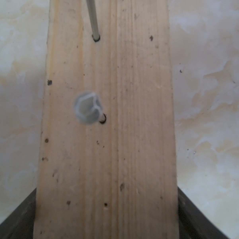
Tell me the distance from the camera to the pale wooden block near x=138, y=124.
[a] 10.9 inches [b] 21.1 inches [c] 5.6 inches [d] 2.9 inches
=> [d] 2.9 inches
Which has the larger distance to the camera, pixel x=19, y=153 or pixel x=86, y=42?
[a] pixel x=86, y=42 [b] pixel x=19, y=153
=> [b] pixel x=19, y=153
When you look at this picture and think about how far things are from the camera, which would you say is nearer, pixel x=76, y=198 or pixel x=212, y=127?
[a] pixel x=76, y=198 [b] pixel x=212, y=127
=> [a] pixel x=76, y=198
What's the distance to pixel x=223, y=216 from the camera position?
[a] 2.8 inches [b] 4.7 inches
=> [b] 4.7 inches
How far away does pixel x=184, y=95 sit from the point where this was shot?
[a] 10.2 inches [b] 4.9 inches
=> [b] 4.9 inches
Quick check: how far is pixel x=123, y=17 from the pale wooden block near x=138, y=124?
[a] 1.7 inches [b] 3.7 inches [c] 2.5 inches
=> [c] 2.5 inches
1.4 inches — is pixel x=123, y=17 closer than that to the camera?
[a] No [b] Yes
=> [a] No
